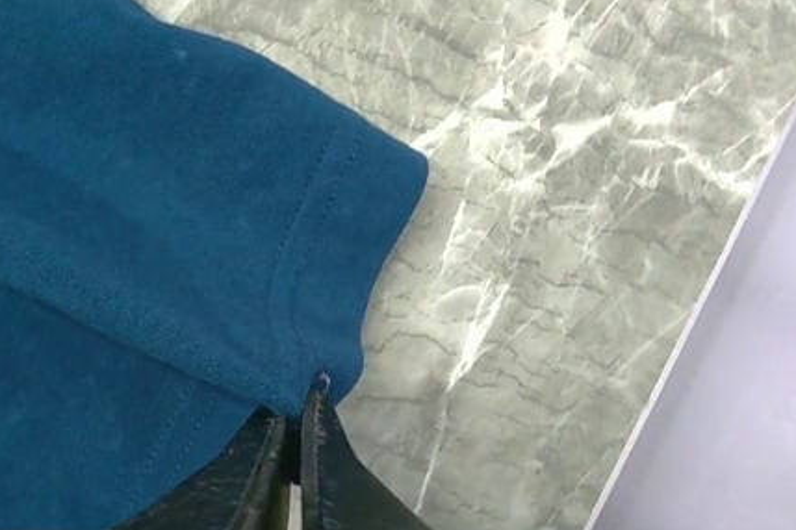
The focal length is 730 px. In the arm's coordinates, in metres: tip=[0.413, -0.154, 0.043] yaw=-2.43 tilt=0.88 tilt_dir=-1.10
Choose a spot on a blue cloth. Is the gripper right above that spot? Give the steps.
Blue cloth: at (41, 232)
Spot straight below the gripper: (264, 391)
Error right in the image ≈ -0.051 m
Error up in the image ≈ 0.037 m
Image right, in the arm's axes = (cos(yaw), sin(yaw)) = (cos(-2.43), sin(-2.43)) = (-0.757, -0.653)
Image up, in the arm's axes = (-sin(yaw), cos(yaw)) = (0.653, -0.757)
Move = error right * image right + error up * image up = -0.051 * (-0.757, -0.653) + 0.037 * (0.653, -0.757) = (0.063, 0.005) m
Target = tip + move = (0.413, -0.154) + (0.063, 0.005) = (0.476, -0.149) m
Length of the move = sqrt(0.063^2 + 0.005^2) = 0.063 m
Lined up (within 0.02 m)? 0.063 >= 0.02, so no
